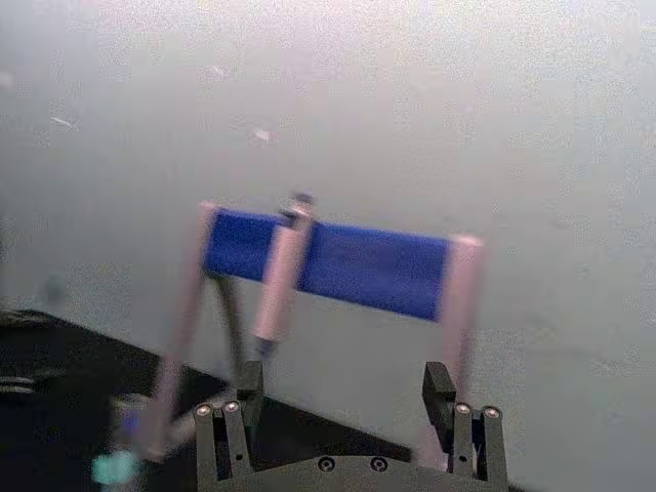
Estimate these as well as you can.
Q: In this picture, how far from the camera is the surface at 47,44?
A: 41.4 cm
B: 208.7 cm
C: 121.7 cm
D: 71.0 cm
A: D
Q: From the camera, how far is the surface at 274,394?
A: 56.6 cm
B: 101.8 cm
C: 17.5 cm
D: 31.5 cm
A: A
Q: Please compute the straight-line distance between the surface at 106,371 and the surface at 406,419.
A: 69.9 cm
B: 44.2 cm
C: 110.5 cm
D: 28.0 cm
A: B
